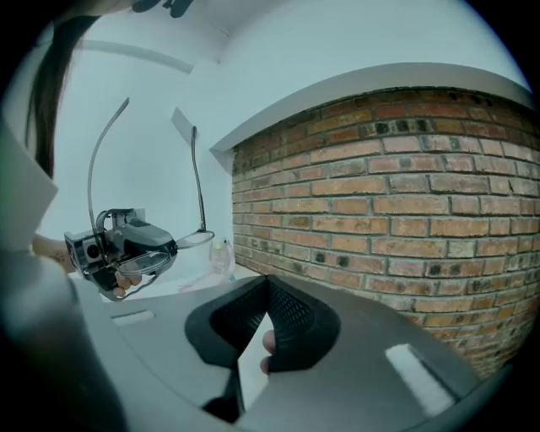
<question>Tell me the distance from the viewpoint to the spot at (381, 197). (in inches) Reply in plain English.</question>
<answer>Around 11.8 in.</answer>
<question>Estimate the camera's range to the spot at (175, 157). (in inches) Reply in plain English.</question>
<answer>Its depth is about 22.7 in.</answer>
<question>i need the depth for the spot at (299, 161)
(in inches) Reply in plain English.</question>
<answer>Looks like 18.5 in.</answer>
